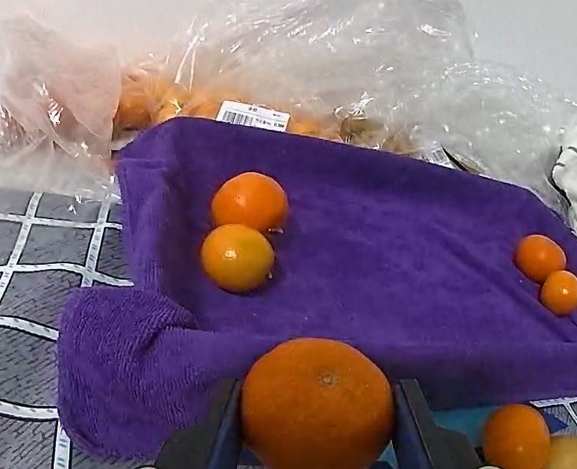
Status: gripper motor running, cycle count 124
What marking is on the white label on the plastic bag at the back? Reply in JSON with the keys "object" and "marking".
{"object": "white label", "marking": "black barcode"}
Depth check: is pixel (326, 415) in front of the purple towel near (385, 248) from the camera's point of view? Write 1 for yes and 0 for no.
1
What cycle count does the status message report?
124 cycles
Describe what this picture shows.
A gripper holds an orange citrus fruit in front of a purple towel with more fruit on it, with clear plastic bags behind.
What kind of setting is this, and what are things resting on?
Things are resting on soft fabric, apparently on a bed or a covered table, with a pale wall behind.
